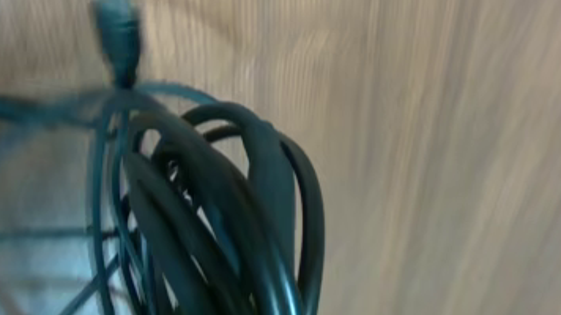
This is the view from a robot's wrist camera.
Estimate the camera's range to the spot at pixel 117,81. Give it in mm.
About 186 mm.
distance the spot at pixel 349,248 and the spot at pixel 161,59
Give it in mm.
Approximately 159 mm.
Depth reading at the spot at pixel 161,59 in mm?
189 mm or so.
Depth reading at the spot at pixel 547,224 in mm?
It's about 377 mm away.
